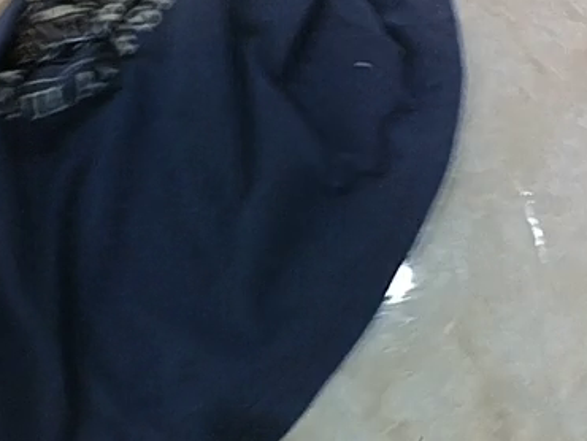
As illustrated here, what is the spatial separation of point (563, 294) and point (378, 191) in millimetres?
121

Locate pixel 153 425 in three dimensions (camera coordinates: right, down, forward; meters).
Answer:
(-0.071, 0.106, 0.259)

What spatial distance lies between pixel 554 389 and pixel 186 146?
243 mm

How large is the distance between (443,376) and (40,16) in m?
0.325

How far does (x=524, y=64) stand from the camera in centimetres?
31.0

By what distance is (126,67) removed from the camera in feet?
1.015

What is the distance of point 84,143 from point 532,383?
0.288 meters

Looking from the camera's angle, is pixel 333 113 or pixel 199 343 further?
pixel 333 113

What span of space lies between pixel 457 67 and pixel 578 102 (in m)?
0.083

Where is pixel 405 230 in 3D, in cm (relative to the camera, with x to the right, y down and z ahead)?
(5.7, 0.5, 27.3)

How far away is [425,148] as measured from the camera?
28.3 cm

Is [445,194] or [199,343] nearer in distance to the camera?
[199,343]

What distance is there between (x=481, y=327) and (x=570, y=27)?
20.8 cm

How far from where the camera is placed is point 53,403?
10.20 inches

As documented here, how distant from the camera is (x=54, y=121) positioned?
303 millimetres

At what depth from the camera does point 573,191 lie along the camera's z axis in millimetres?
289

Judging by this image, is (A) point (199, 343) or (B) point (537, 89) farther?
(B) point (537, 89)

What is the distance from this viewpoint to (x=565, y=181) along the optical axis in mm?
290

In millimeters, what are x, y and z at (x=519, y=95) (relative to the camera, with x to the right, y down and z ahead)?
(138, -75, 305)

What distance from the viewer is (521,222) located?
0.940ft

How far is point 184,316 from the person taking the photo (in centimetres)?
27.3
